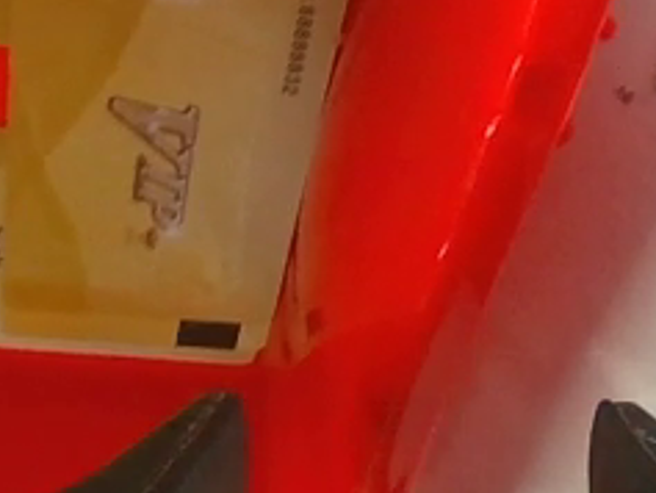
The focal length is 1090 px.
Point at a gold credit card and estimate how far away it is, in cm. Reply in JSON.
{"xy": [175, 37], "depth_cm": 16.7}
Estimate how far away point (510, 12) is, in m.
0.12
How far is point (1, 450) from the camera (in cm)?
19.3
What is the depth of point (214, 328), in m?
0.20
